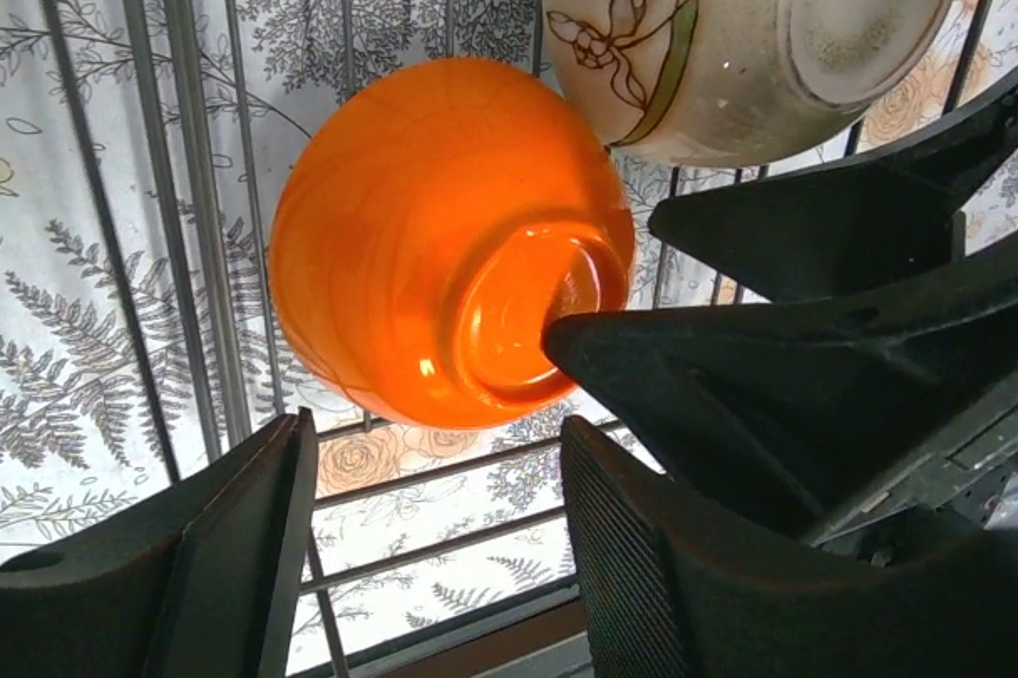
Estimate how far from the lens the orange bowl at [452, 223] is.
~0.175 m
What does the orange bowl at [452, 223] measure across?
~0.082 m
